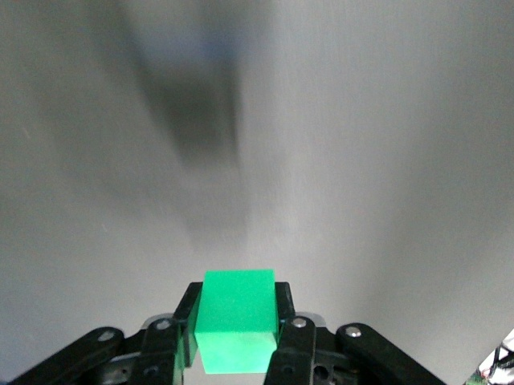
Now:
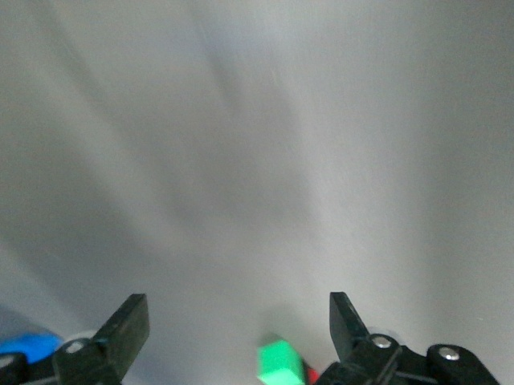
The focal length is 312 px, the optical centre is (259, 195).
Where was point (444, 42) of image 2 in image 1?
[391, 273]
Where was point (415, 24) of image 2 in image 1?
[376, 263]
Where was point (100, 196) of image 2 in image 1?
[95, 311]
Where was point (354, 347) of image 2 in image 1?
on the gripper
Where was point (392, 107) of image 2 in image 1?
[345, 297]
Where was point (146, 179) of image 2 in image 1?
[141, 306]
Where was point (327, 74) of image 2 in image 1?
[308, 276]
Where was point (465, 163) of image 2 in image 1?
[382, 327]
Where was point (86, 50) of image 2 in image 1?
[119, 233]
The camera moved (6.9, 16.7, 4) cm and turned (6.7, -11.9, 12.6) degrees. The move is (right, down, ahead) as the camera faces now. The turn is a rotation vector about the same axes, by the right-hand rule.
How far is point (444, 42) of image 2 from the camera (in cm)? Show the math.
In image 1: (391, 273)
Lens distortion: small
Without the rotation = (391, 273) rotated by (-6.7, 11.9, -12.6) degrees = (504, 282)
Disparity in y = 282 − 42 = 240 px
Pixels from centre = 282 − 195 = 87 px
Depth = (focal length × move down − pixels from centre × move ahead) ÷ disparity = (312 × 16.7 − 87 × 4) ÷ 240 = (5210.4 − 348) ÷ 240 = 4862.4 ÷ 240 = 20.3 cm
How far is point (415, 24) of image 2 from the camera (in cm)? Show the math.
In image 1: (376, 263)
Lens distortion: small
Without the rotation = (376, 263) rotated by (-6.7, 11.9, -12.6) degrees = (481, 273)
Disparity in y = 273 − 24 = 249 px
Pixels from centre = 273 − 195 = 78 px
Depth = (focal length × move down − pixels from centre × move ahead) ÷ disparity = (312 × 16.7 − 78 × 4) ÷ 249 = (5210.4 − 312) ÷ 249 = 4898.4 ÷ 249 = 19.7 cm
